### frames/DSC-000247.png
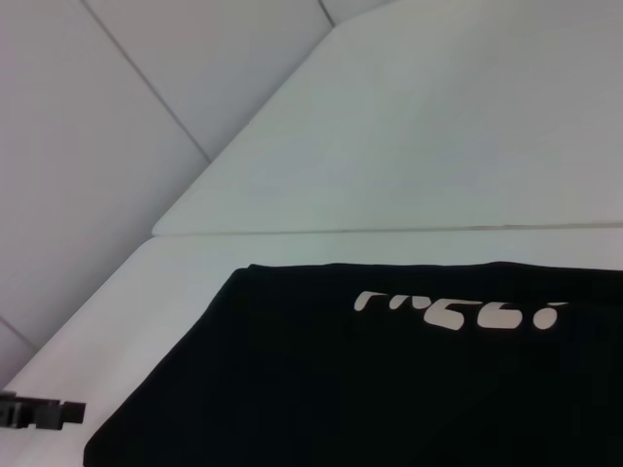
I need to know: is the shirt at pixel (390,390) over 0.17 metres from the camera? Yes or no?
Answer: yes
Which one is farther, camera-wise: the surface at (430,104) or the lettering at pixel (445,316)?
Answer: the surface at (430,104)
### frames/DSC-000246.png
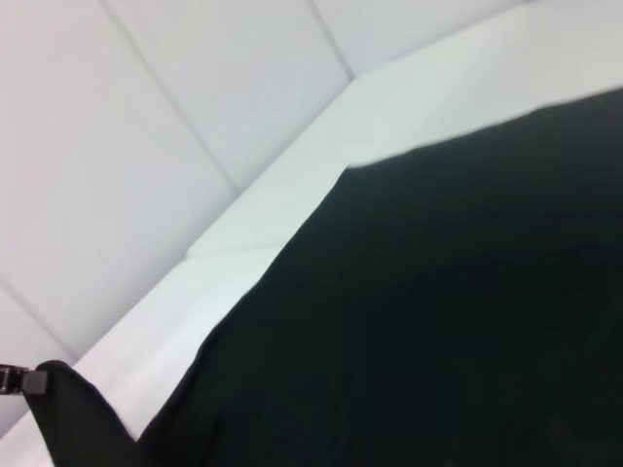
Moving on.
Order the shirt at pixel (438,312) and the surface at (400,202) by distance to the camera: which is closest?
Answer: the shirt at pixel (438,312)
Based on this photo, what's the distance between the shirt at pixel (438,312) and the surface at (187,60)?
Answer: roughly 0.750 metres
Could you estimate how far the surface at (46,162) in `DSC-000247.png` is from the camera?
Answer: roughly 0.817 metres
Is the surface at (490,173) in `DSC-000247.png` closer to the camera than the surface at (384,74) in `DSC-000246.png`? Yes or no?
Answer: yes
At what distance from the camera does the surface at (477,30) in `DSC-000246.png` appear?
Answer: roughly 1.018 metres
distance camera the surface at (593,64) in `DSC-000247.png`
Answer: roughly 0.547 metres
